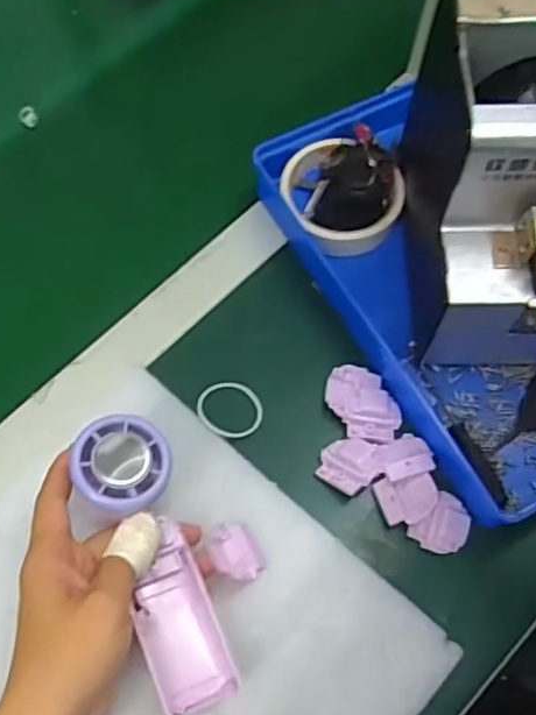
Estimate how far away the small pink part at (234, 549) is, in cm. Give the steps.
Edges: (206, 553), (261, 553)
Actual span ≈ 3.3 cm
Span in the image = 261 - 206 = 55 px
Focal length ≈ 680 px
Depth = focal length * actual span / span in the image = 680 * 3.3 / 55 = 40.8 cm
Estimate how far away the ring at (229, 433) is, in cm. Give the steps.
Edges: (195, 410), (263, 410)
Actual span ≈ 4.6 cm
Span in the image = 263 - 195 = 68 px
Depth = focal length * actual span / span in the image = 680 * 4.6 / 68 = 46.0 cm
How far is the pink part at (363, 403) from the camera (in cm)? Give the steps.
Edges: (336, 367), (389, 441)
Actual span ≈ 6.1 cm
Span in the image = sqrt((389 - 336)^2 + (441 - 367)^2) = 91 px
Depth = focal length * actual span / span in the image = 680 * 6.1 / 91 = 45.6 cm
